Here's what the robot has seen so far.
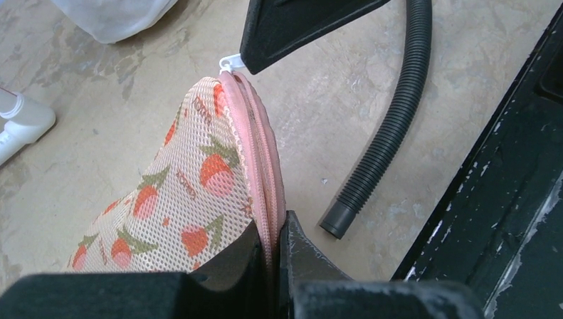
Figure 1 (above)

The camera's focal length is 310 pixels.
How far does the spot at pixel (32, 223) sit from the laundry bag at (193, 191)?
About 310mm
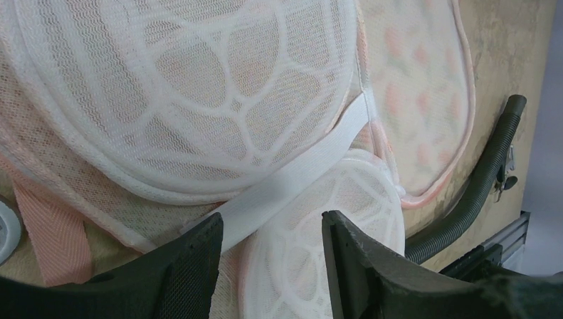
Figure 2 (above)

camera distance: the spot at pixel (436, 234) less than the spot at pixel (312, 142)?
No
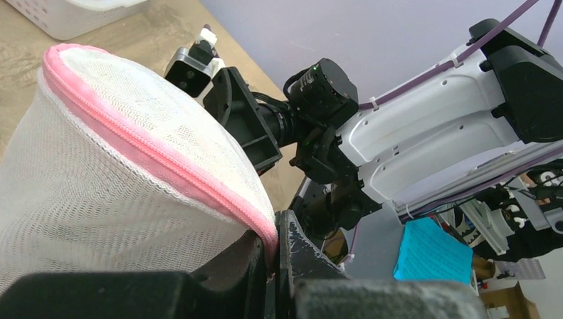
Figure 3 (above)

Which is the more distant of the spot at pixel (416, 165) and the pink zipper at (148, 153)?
The spot at pixel (416, 165)
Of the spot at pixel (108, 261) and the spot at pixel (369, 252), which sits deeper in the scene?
The spot at pixel (369, 252)
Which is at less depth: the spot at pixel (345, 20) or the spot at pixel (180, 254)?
The spot at pixel (180, 254)
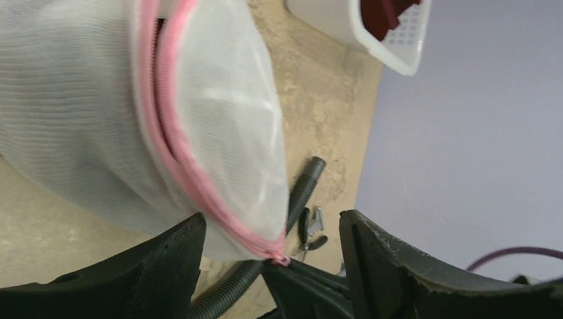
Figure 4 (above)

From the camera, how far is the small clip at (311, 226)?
About 488mm
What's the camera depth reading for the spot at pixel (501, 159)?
About 530mm
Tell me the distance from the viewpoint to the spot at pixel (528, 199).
About 503mm
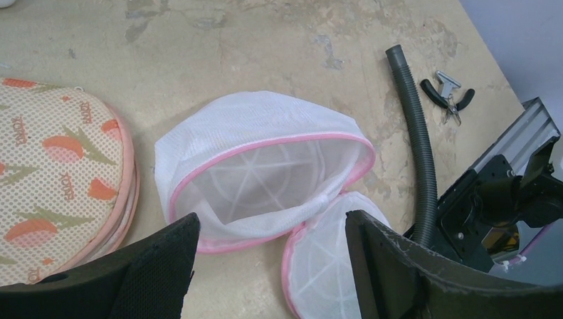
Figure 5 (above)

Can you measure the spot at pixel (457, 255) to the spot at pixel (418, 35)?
About 356mm
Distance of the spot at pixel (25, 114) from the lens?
About 252mm
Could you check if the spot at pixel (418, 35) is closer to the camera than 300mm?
No
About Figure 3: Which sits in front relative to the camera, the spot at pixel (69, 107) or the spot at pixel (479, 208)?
The spot at pixel (69, 107)
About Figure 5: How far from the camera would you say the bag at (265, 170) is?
About 347mm
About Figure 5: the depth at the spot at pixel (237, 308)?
About 306mm
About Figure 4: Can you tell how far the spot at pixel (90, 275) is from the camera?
About 77mm
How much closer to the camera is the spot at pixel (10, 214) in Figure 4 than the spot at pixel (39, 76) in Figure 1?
250mm
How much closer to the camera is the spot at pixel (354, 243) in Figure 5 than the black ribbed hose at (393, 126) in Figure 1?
138mm
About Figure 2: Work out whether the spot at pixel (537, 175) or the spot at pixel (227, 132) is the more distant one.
The spot at pixel (537, 175)
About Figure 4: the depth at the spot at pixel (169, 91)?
About 118mm
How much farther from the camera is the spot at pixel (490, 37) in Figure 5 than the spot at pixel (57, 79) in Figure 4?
464mm
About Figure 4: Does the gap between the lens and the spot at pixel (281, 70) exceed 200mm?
Yes
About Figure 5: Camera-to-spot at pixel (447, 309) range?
About 60mm
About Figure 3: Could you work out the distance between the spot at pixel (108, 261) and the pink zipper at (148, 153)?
About 53mm
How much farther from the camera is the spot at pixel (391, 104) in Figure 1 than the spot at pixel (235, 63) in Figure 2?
134mm
